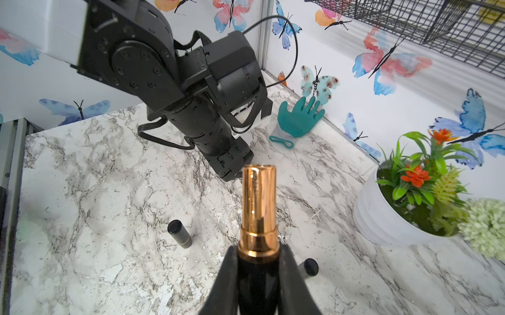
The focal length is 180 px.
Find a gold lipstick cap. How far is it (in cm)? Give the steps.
Location: (258, 244)
Edges: (242, 213), (275, 214)
Apparent size = sqrt((275 - 242)^2 + (214 - 213)^2) = 33 px
Real size: about 1.4 cm
Distance = focal length * real size / apparent size = 180 * 1.4 / 33 = 7.6 cm
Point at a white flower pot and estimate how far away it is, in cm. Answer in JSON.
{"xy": [381, 224], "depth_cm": 28.1}
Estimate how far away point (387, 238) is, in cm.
29.0
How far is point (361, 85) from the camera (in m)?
0.460
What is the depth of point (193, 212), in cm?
34.3
